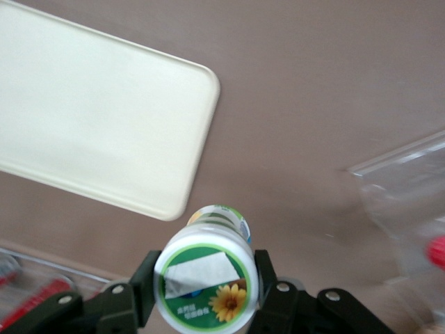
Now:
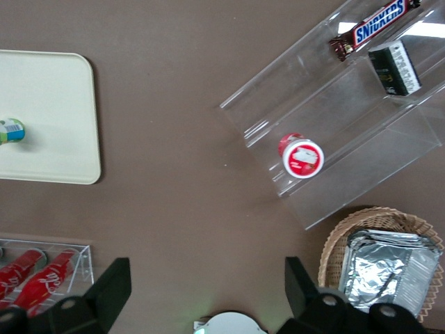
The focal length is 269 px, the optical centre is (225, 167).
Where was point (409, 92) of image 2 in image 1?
out of view
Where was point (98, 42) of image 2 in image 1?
[234, 60]
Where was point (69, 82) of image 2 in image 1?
[181, 95]
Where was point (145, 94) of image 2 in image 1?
[267, 135]
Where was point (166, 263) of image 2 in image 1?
hidden
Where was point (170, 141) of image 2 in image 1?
[276, 194]
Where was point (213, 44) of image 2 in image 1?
[365, 103]
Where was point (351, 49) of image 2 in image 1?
out of view
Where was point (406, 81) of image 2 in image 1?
out of view
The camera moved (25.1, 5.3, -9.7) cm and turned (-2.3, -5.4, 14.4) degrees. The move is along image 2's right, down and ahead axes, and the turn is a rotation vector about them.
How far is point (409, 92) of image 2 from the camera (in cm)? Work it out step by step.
Match in image 1: out of view, so can't triangulate
Depth: about 37.1 cm
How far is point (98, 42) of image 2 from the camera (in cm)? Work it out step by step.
Match in image 1: (234, 60)
Lens distortion: small
With the camera's turn undone = (234, 60) rotated by (2.3, 5.4, -14.4) degrees = (231, 45)
Parallax in x = 231 - 98 = 133 px
Pixels from centre = 231 - 225 = 6 px
Depth = (focal length * move right - pixels from centre * move ahead) / parallax = (269 * 25.1 - 6 * (-9.7)) / 133 = (6751.9 - (-58.2)) / 133 = 6810.1 / 133 = 51.2 cm
